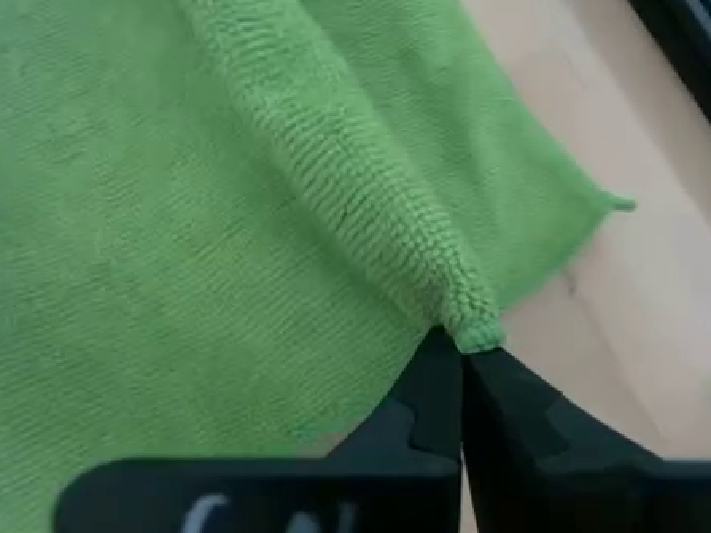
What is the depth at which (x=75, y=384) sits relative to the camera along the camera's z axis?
0.463 feet

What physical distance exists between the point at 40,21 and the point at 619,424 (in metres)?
0.221

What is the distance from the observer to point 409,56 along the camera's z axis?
0.173 m

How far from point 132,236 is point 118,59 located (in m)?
0.058

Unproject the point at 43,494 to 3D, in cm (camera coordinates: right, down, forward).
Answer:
(-7.6, 5.6, 13.2)

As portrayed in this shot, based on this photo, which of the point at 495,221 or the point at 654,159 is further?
the point at 654,159

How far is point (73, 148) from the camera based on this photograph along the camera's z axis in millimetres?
159

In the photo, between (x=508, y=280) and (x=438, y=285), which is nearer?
(x=438, y=285)

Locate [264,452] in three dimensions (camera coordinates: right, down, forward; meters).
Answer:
(-0.024, 0.050, 0.142)

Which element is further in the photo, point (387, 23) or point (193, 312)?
point (387, 23)

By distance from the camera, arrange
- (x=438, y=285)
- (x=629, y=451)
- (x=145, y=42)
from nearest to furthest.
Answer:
(x=629, y=451) < (x=438, y=285) < (x=145, y=42)

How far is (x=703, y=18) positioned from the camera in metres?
0.203

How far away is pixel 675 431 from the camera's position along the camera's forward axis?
164 mm

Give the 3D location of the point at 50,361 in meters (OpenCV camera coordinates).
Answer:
(-0.080, 0.025, 0.142)

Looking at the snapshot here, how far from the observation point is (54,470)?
0.134 meters

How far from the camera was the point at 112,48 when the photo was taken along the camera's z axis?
16.8 cm

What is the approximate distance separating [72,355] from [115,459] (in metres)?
0.030

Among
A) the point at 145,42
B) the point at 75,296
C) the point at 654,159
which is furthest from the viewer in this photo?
the point at 654,159

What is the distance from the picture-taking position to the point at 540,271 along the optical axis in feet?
0.554

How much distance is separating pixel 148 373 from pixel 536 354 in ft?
0.381

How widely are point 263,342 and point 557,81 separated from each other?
0.150m

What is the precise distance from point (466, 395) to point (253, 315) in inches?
3.16

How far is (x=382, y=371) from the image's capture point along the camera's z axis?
0.460ft
